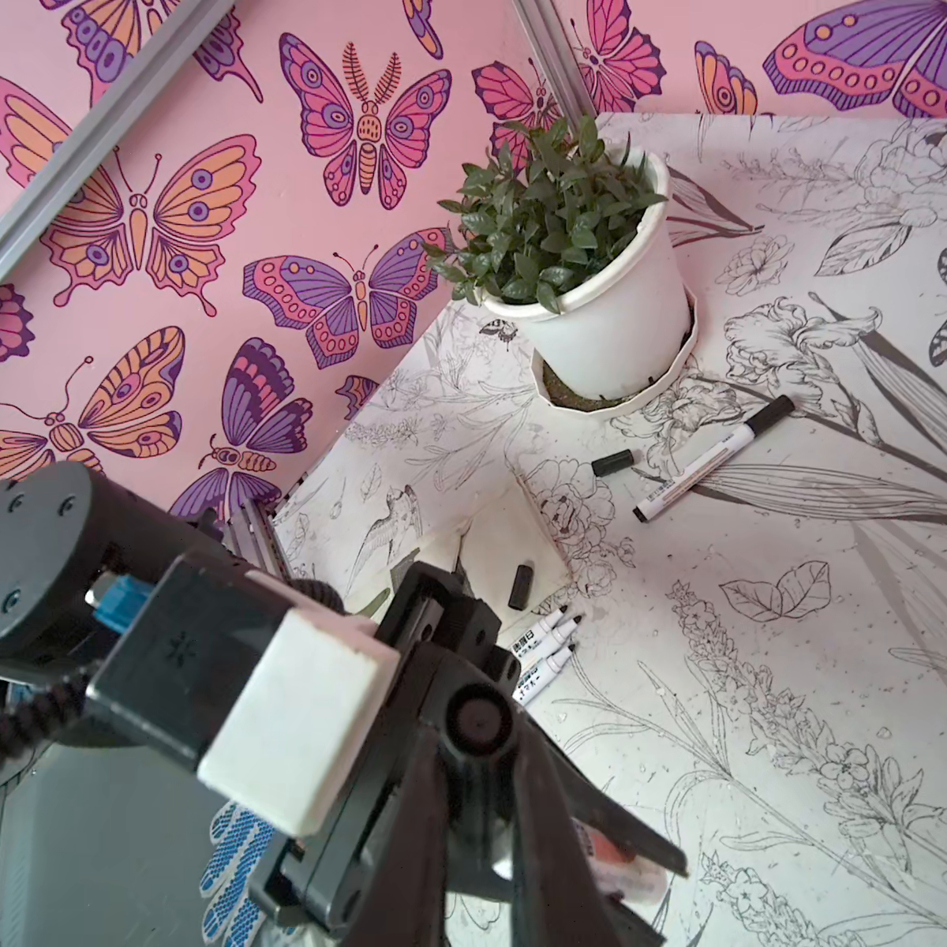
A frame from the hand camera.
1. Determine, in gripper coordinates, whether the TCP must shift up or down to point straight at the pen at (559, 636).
You'd move down.
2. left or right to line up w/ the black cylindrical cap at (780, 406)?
Right, I think.
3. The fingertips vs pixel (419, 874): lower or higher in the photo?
The fingertips are higher in the photo.
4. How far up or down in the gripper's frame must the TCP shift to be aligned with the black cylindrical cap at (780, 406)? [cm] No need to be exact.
Go 6 cm down.
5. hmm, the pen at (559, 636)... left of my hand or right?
Easy: right.
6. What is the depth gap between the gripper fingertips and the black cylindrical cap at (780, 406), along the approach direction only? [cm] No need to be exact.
The black cylindrical cap at (780, 406): 31 cm.
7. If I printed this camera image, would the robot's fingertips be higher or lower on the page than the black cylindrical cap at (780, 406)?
In the camera image, the robot's fingertips appear lower than the black cylindrical cap at (780, 406).
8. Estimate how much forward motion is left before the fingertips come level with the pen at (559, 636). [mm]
Looks like 249 mm.
